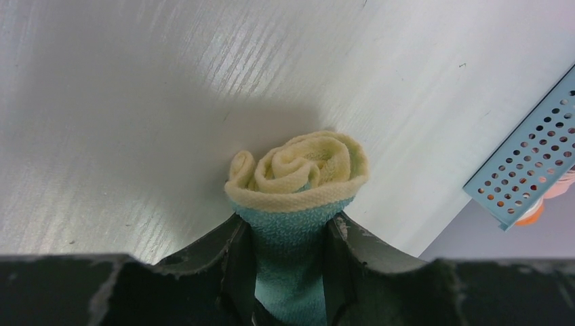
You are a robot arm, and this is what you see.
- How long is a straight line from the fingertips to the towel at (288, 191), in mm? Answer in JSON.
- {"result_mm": 39}
